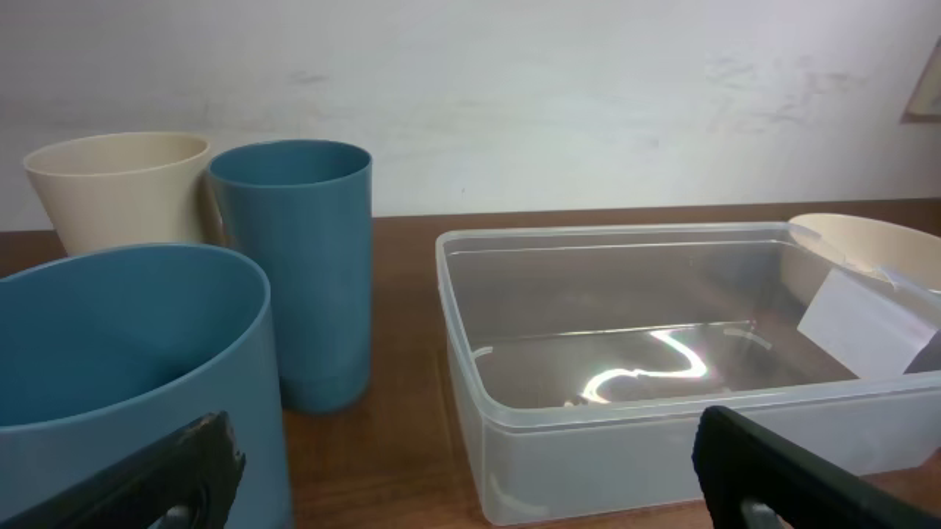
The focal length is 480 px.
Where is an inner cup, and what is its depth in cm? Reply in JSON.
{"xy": [291, 162], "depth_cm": 30.9}
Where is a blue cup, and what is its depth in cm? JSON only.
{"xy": [312, 212], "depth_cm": 24.5}
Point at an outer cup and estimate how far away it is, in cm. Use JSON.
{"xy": [119, 184], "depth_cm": 24.0}
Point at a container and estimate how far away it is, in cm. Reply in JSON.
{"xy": [625, 325], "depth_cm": 42.8}
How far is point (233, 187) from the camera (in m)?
0.240
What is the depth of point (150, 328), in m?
0.188
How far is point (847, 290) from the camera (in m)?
0.359
